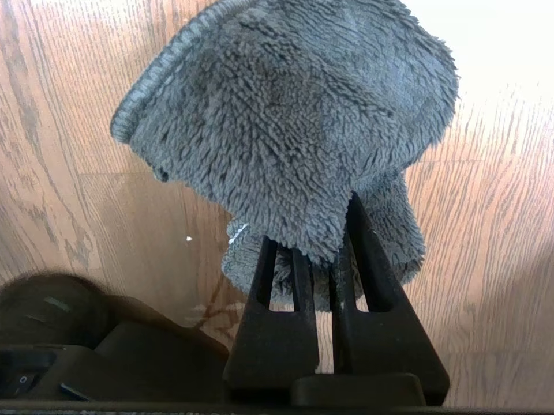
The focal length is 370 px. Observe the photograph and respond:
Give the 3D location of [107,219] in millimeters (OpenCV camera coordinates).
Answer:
(-238, 18, 524)

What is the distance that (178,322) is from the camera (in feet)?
1.986

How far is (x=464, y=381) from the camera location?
0.583 metres

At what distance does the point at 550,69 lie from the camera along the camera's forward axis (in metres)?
0.389

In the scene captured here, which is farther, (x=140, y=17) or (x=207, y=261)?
(x=207, y=261)

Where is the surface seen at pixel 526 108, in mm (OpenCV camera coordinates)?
(278, -110, 406)

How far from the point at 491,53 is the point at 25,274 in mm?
686

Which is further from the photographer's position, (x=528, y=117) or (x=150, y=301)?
(x=150, y=301)

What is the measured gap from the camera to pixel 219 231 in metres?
0.533

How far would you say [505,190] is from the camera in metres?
0.446

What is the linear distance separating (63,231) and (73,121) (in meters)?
0.164

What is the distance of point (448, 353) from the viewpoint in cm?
56.3

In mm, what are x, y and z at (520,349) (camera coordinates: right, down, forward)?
(366, 213, 544)

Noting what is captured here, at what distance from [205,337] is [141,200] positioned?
25.6 centimetres

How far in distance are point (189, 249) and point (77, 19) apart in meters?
0.314

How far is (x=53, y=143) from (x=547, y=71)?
585mm

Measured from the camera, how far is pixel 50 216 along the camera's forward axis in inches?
20.55

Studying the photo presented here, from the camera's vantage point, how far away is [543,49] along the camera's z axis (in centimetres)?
38.2

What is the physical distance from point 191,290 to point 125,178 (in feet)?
0.651

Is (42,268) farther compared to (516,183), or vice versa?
(42,268)

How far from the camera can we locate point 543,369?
556mm
